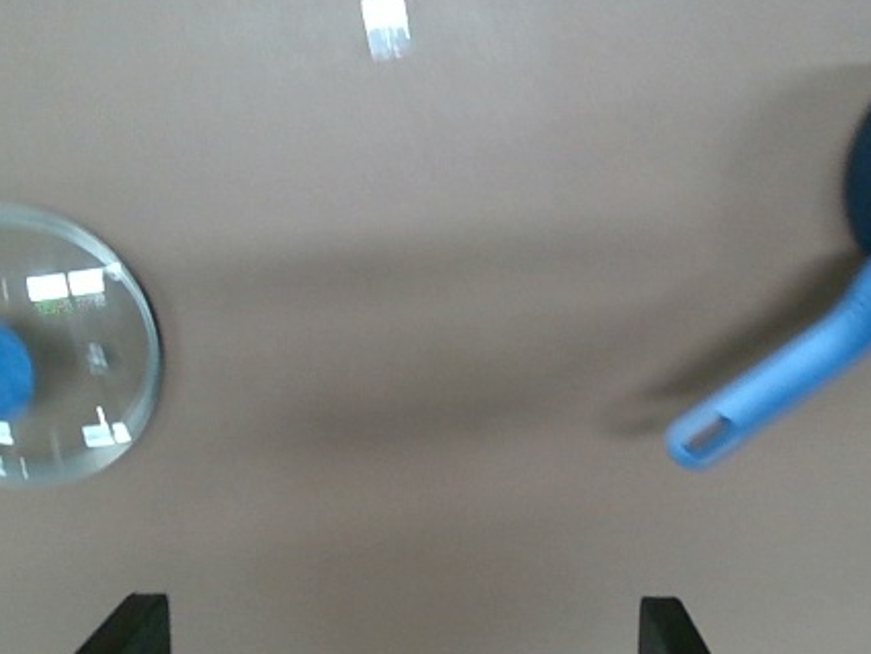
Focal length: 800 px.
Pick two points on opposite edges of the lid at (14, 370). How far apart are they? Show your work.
Actual span ≈ 17.7 cm
Endpoints: (14, 206), (14, 484)
Span in pixels = 484 - 206 = 278 px
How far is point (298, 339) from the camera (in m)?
0.496
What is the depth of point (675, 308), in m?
0.510
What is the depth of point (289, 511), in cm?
52.2
